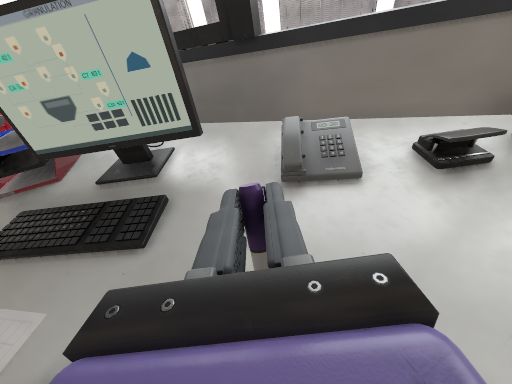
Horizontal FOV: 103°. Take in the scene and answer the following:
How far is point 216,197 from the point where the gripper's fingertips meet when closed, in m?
0.38

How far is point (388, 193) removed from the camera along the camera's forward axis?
1.406 ft

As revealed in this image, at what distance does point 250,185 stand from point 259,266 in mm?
60

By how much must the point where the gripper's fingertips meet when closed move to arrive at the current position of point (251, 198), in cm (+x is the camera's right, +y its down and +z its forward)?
(-0.2, -0.3, -1.4)

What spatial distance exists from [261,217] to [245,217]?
0.01 m

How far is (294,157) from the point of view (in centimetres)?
48.5

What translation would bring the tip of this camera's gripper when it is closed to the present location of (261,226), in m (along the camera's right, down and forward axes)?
(0.005, 0.017, -0.010)

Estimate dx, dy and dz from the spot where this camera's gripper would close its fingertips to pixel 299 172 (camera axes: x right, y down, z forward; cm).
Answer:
(10.6, -5.4, 33.4)

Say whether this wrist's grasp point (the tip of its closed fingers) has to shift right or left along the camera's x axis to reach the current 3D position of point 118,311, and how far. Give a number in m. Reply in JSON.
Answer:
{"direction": "left", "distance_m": 0.041}

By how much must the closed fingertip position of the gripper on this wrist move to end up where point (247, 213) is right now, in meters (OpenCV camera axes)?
(-0.005, 0.008, -0.011)

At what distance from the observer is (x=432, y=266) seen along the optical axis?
0.31 meters

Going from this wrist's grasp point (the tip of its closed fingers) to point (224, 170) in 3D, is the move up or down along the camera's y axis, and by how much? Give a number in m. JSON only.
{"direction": "up", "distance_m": 0.072}

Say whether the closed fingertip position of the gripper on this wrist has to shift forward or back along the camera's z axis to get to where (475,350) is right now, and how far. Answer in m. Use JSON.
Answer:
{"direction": "forward", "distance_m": 0.079}

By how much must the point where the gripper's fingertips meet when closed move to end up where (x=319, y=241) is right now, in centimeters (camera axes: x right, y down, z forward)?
(11.7, 8.3, 21.8)

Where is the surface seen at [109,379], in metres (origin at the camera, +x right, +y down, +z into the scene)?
(-0.033, 0.042, 0.045)

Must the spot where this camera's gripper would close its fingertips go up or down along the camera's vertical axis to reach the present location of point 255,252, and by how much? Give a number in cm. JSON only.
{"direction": "down", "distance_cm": 3.7}

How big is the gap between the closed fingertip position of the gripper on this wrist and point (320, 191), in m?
0.35

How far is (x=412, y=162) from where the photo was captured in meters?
0.49

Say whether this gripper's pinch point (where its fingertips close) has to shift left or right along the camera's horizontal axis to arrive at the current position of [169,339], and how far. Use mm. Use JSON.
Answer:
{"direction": "left", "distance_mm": 21}

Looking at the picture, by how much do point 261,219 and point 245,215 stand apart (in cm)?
1.2
